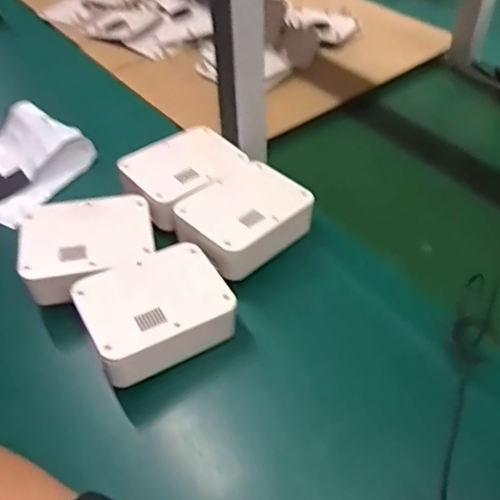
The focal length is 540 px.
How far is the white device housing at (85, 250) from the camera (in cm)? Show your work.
Opposite edges: (17, 250), (155, 250)
Physical span ≈ 14.2 cm
Span in pixels = 155 - 17 = 138 px
Depth = focal length · physical span / span in pixels = 540 · 14.2 / 138 = 55.6 cm
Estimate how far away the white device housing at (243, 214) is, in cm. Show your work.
Opposite edges: (210, 260), (308, 190)
Physical span ≈ 12.9 cm
Span in pixels = √((308 - 210)² + (260 - 190)²) = 120 px
Depth = focal length · physical span / span in pixels = 540 · 12.9 / 120 = 58.0 cm
